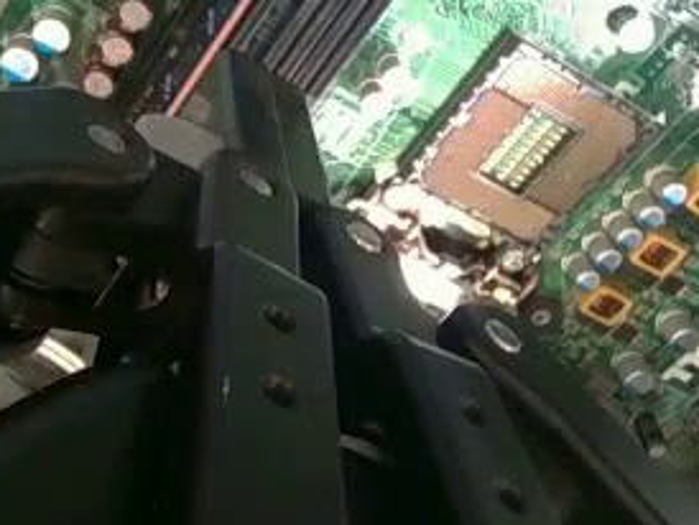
Prompt: Nearer to camera: point (177, 143), or point (355, 62)?
Response: point (177, 143)

Prompt: In this image, is point (636, 126) over 20 inches away from the camera?
Response: no

Prompt: Determine the distance from point (631, 516) to point (177, 143).
Response: 2.6 inches

Prompt: What's the range from the camera to point (21, 1)?
Response: 7.8 inches

Prompt: How far is point (271, 523) from where the picture was taken?
Response: 2.8 inches

Prompt: Is distance camera to point (631, 516) smaller than 8 inches?
Response: yes

